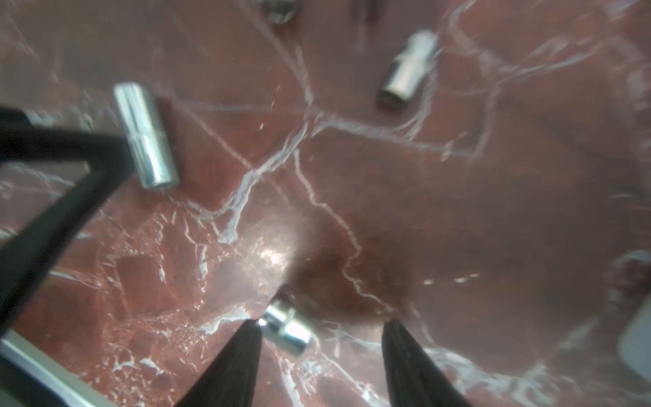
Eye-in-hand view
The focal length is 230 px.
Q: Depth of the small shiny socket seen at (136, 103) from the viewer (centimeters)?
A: 11
